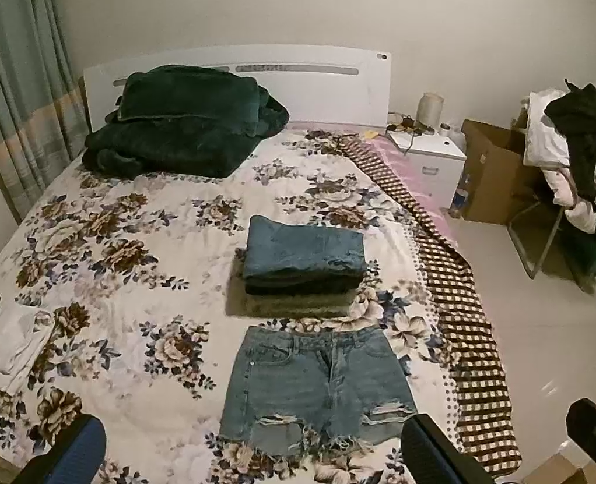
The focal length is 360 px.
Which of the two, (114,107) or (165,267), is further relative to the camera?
(114,107)

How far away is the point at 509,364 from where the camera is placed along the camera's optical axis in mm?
1538

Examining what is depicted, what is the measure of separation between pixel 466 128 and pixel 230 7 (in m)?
1.79

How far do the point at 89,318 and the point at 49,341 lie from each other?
15.3 centimetres

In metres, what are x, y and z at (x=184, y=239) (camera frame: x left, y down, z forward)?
(0.412, -0.016, 1.271)

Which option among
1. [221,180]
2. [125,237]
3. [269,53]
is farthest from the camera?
[269,53]

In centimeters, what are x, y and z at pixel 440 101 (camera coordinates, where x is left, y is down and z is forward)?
(-100.5, -101.9, 224.3)

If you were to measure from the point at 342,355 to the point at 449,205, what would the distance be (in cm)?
187.6

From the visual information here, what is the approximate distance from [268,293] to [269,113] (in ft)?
4.55

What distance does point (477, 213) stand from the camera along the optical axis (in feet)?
7.88

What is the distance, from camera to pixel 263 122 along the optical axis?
6.575 feet

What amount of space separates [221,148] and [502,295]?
1.78 meters

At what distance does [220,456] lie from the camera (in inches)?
28.31

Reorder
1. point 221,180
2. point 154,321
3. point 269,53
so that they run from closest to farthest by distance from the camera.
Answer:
1. point 154,321
2. point 221,180
3. point 269,53

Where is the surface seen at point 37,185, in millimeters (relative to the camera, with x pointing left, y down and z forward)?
(1441, -398, 1631)

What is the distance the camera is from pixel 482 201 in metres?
2.34

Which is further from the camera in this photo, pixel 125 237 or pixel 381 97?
pixel 381 97

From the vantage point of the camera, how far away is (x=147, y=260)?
1175 mm

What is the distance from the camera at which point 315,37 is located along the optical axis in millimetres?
2006

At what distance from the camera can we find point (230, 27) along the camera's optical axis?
192.5 cm

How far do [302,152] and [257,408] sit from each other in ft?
4.55

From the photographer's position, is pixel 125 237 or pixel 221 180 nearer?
pixel 125 237

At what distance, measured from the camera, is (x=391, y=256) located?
4.109 ft
